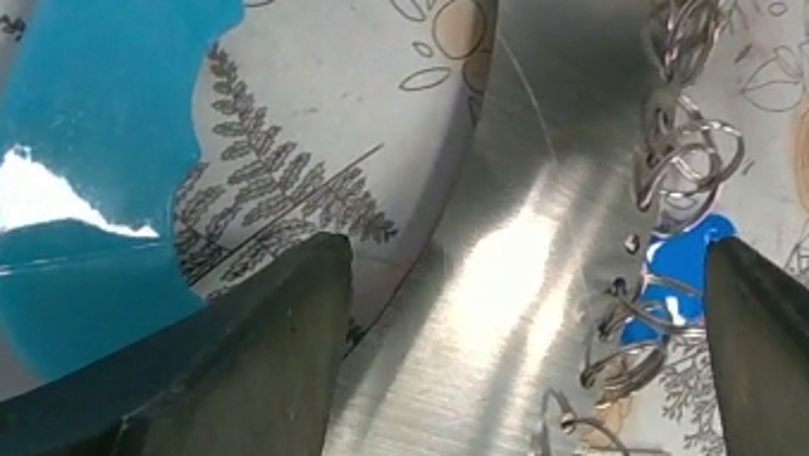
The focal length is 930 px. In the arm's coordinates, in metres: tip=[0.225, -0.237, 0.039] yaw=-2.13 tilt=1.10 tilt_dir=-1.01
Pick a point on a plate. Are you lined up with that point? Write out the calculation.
Plate: pixel (540, 32)
Spot straight below the gripper: (429, 244)
Offset right in the image: about 0.026 m
Offset up in the image: about 0.042 m
Image right, in the arm's axes = (cos(yaw), sin(yaw)) = (cos(-2.13), sin(-2.13)) = (-0.531, -0.848)
Image up, in the arm's axes = (-sin(yaw), cos(yaw)) = (0.848, -0.531)
Move = offset right * image right + offset up * image up = 0.026 * (-0.531, -0.848) + 0.042 * (0.848, -0.531) = (0.022, -0.044) m
Target = tip + move = (0.225, -0.237) + (0.022, -0.044) = (0.247, -0.281) m
Distance to move = sqrt(0.022^2 + (-0.044)^2) = 0.049 m
Lined up (within 0.02 m)? 0.049 >= 0.02, so no
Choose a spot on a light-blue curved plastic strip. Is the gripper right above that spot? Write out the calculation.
Light-blue curved plastic strip: pixel (134, 77)
Spot straight below the gripper: (429, 244)
Offset right in the image: about -0.054 m
Offset up in the image: about 0.026 m
Image right, in the arm's axes = (cos(yaw), sin(yaw)) = (cos(-2.13), sin(-2.13)) = (-0.531, -0.848)
Image up, in the arm's axes = (-sin(yaw), cos(yaw)) = (0.848, -0.531)
Move = offset right * image right + offset up * image up = -0.054 * (-0.531, -0.848) + 0.026 * (0.848, -0.531) = (0.051, 0.032) m
Target = tip + move = (0.225, -0.237) + (0.051, 0.032) = (0.276, -0.205) m
Distance to move = sqrt(0.051^2 + 0.032^2) = 0.060 m
Lined up (within 0.02 m)? 0.060 >= 0.02, so no
